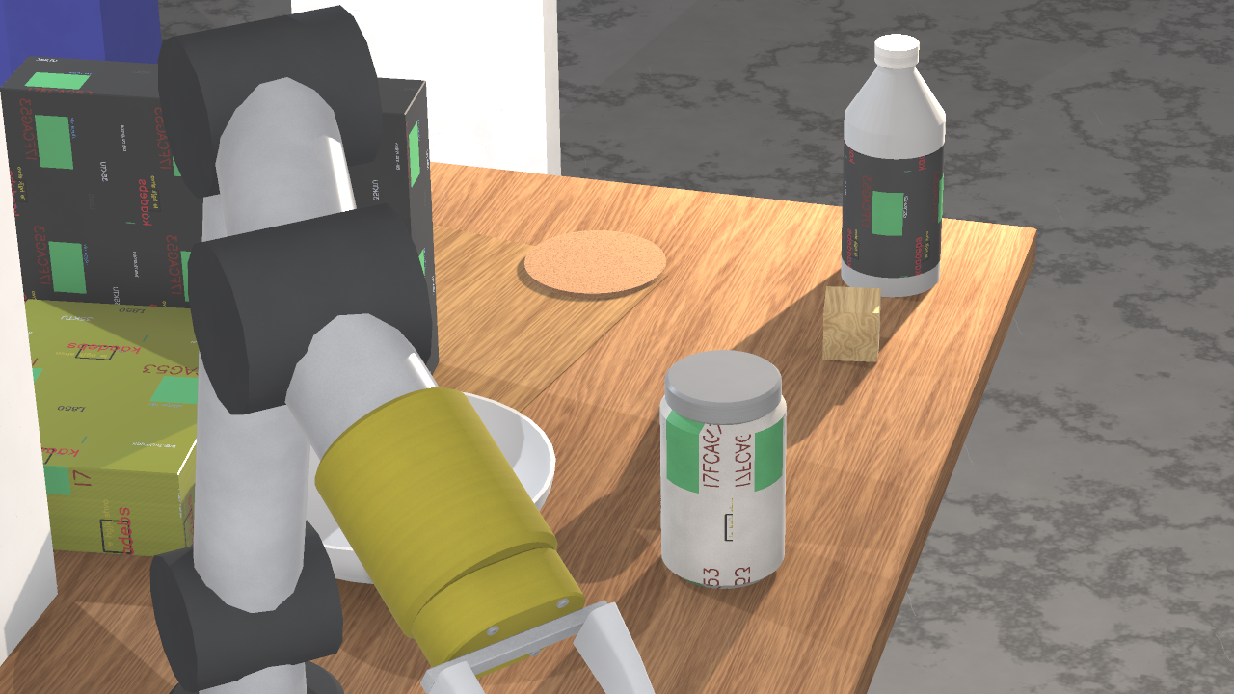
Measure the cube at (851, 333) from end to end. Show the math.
Actual size ≈ 5.0 cm
Opposite edges: (850, 361), (853, 287)
Size in pixels = sqrt((853 - 850)^2 + (361 - 287)^2) = 74 px
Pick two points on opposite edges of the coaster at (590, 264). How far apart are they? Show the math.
Actual size ≈ 10.0 cm
Opposite edges: (524, 264), (665, 264)
Size in pixels = 665 - 524 = 141 px
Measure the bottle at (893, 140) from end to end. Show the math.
Actual size ≈ 18.4 cm
Opposite edges: (889, 296), (897, 35)
Size in pixels = sqrt((897 - 889)^2 + (296 - 35)^2) = 261 px
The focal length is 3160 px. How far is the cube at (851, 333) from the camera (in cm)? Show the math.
Depth = focal length * actual size / size in pixels = 3160 * 5.0 / 74 = 213.5 cm
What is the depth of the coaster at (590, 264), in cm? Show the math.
Depth = focal length * actual size / size in pixels = 3160 * 10.0 / 141 = 224.1 cm
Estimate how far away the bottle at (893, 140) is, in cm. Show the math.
Depth = focal length * actual size / size in pixels = 3160 * 18.4 / 261 = 222.8 cm
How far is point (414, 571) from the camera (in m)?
1.258
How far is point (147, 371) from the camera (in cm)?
199.6
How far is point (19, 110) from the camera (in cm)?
203.3
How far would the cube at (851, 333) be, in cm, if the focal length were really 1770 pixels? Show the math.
Depth = focal length * actual size / size in pixels = 1770 * 5.0 / 74 = 119.6 cm
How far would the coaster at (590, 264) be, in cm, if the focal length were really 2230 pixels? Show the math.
Depth = focal length * actual size / size in pixels = 2230 * 10.0 / 141 = 158.2 cm
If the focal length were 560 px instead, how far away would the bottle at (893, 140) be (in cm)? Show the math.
Depth = focal length * actual size / size in pixels = 560 * 18.4 / 261 = 39.5 cm
